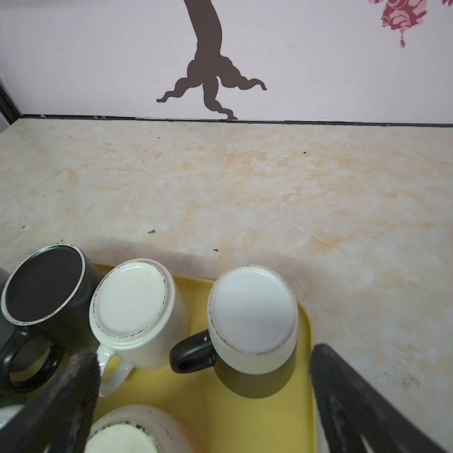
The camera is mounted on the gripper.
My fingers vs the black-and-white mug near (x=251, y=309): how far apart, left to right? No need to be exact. Right: 38 mm
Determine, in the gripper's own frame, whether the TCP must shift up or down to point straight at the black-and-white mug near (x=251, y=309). Down
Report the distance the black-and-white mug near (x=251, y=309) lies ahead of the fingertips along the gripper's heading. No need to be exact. 79 mm
